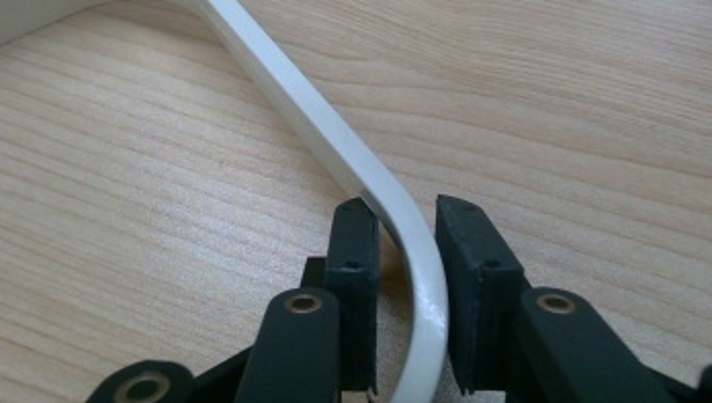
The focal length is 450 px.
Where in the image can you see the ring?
[324, 133]

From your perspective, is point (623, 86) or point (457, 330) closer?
point (457, 330)

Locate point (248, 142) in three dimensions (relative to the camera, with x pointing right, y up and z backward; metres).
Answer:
(-0.032, 0.018, -0.134)

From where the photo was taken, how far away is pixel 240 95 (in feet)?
0.466

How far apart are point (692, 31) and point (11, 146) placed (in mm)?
226

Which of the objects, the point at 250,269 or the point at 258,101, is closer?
the point at 250,269

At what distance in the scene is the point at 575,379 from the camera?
0.177 feet

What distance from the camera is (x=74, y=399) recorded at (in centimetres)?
10.4

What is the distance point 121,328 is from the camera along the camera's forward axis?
11.1 centimetres

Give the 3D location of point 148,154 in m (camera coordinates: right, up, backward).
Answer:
(-0.062, 0.014, -0.133)

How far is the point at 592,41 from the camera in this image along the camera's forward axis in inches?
5.89

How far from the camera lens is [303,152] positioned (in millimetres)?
132

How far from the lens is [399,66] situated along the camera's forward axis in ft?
0.480

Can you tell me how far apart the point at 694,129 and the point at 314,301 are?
5.24 inches

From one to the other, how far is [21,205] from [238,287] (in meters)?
0.068

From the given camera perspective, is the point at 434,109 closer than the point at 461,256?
No

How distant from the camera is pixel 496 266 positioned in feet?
0.245

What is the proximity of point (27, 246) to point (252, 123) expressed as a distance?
70mm
